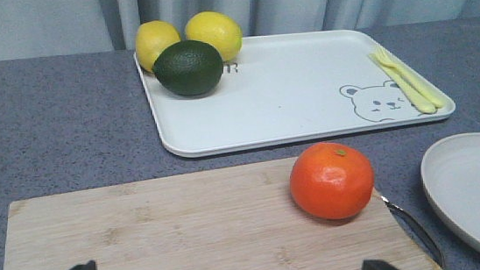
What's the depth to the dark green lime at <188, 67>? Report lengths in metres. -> 0.506 metres.
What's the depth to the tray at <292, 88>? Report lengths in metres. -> 0.580 metres.
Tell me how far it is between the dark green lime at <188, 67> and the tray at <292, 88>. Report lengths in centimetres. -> 15.2 centimetres.
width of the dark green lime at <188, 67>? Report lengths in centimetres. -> 7.4 centimetres.
